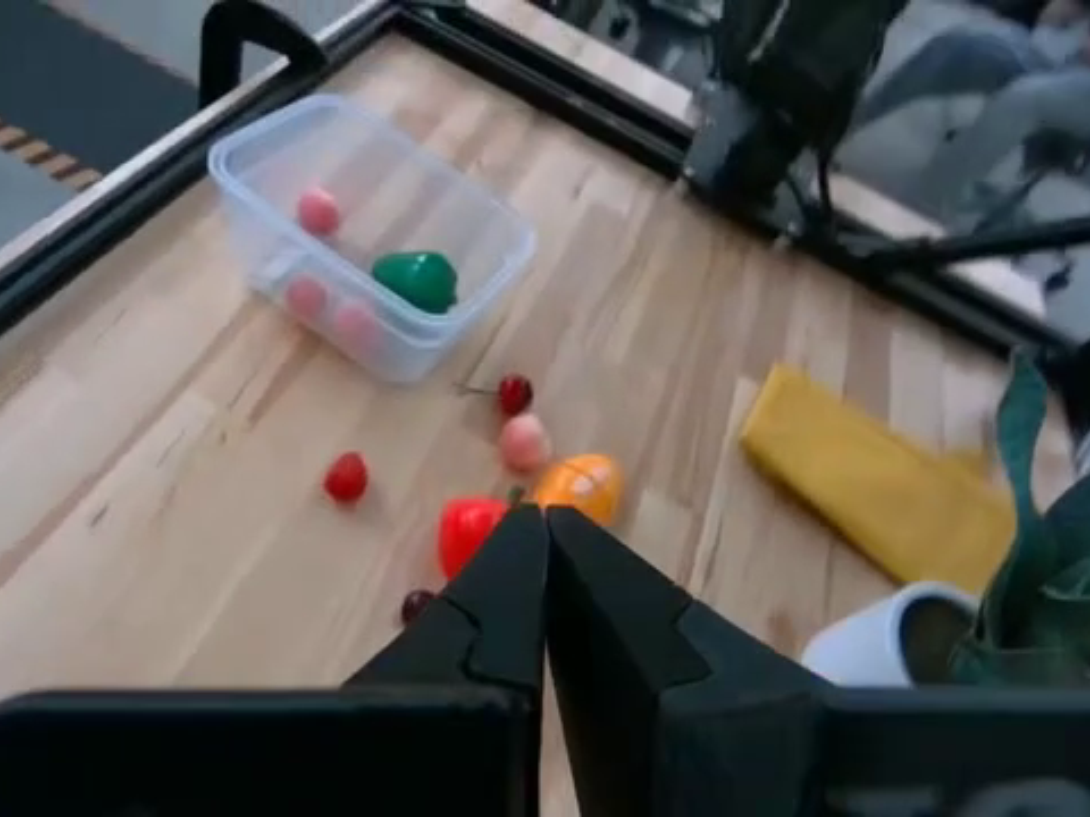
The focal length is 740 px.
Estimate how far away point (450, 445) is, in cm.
44.7
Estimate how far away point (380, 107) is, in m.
0.617
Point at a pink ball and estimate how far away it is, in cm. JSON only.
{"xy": [314, 196], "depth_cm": 48.8}
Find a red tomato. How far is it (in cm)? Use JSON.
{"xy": [471, 514], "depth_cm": 36.9}
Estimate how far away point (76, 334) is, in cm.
41.0
